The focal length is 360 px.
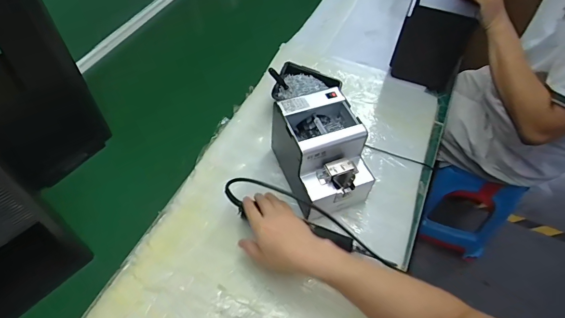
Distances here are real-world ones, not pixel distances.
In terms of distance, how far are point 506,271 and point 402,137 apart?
869 millimetres

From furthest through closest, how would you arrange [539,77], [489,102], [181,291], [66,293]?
[489,102]
[539,77]
[66,293]
[181,291]

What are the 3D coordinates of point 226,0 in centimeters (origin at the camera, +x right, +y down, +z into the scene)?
(-28.6, -81.5, 184.0)

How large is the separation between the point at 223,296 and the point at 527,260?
120.2 centimetres

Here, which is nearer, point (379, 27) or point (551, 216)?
point (379, 27)

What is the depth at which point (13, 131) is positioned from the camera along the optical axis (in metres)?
0.602

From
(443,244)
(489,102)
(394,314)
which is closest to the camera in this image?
(394,314)

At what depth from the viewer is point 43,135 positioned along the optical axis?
26.09 inches

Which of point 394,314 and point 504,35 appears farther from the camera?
point 504,35

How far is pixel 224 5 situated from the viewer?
186.7 centimetres

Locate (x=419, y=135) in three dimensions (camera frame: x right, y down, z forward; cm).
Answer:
(30.7, -5.3, 80.1)

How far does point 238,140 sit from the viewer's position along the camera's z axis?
0.762m

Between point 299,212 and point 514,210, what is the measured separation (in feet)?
4.030

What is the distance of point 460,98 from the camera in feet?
3.498

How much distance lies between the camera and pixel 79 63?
101.2 cm

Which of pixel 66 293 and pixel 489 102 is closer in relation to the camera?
pixel 66 293

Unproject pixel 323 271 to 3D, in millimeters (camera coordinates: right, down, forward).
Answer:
(56, 153, 489)

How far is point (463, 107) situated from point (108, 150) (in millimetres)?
959

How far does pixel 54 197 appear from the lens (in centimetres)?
70.0

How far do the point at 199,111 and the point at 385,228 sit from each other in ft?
1.581

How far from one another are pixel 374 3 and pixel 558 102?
0.636m

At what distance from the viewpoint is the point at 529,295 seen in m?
1.299

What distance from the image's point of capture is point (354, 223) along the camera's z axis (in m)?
0.659
